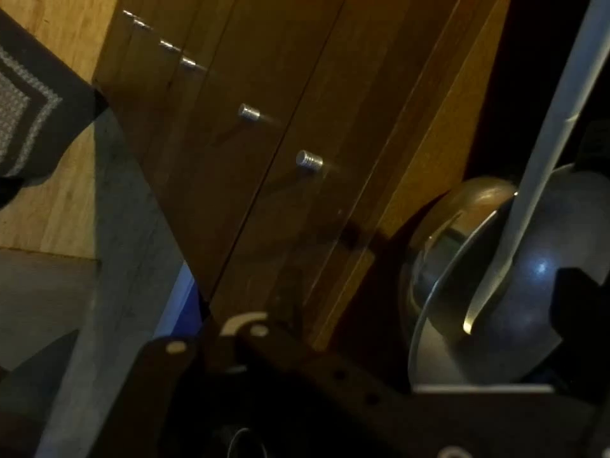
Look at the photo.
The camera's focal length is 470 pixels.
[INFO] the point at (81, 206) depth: 1371 millimeters
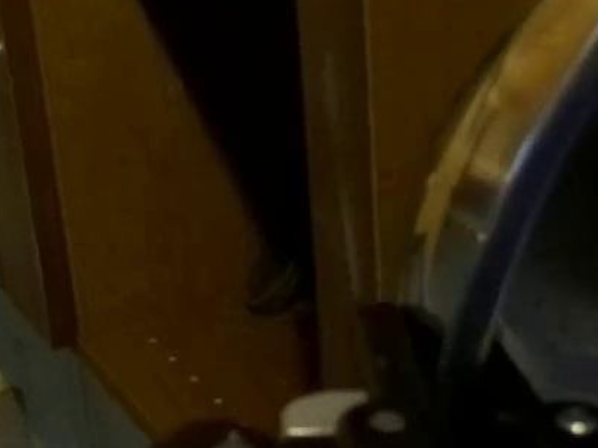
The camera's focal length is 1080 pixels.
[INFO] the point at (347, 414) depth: 131 millimeters
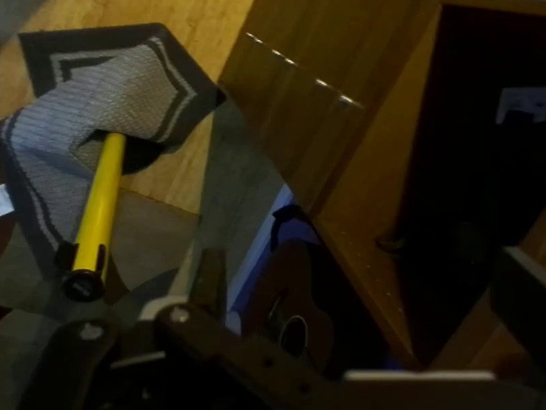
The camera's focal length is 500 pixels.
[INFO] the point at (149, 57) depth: 1643 millimeters
